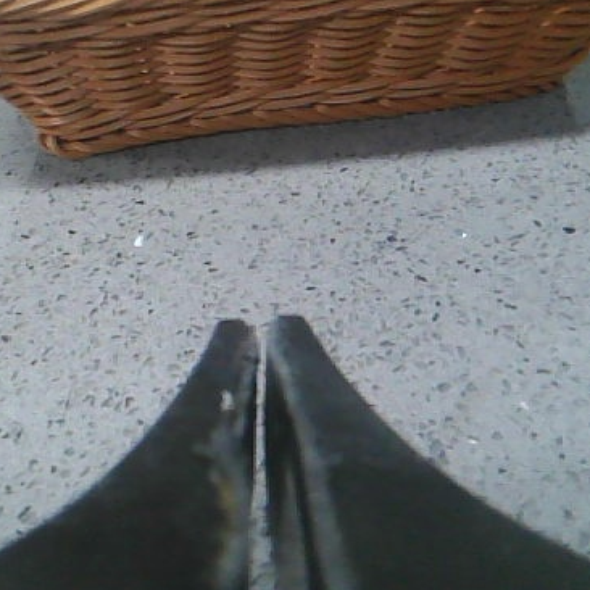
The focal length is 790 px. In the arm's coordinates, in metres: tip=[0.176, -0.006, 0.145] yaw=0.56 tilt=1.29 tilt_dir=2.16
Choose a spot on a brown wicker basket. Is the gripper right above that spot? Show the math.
Brown wicker basket: pixel (302, 12)
Where the gripper would land: (263, 563)
Gap right in the picture: about 0.013 m
Gap up in the picture: about 0.121 m
Picture right, in the arm's axes = (cos(yaw), sin(yaw)) = (cos(0.56), sin(0.56)) = (0.847, 0.531)
Picture up, in the arm's axes = (-sin(yaw), cos(yaw)) = (-0.531, 0.847)
Move = gap right * picture right + gap up * picture up = 0.013 * (0.847, 0.531) + 0.121 * (-0.531, 0.847) = (-0.053, 0.109) m
New position = tip + move = (0.176, -0.006) + (-0.053, 0.109) = (0.123, 0.103) m
Distance to move = sqrt((-0.053)^2 + 0.109^2) = 0.121 m
Lined up (within 0.02 m)? 0.121 >= 0.02, so no
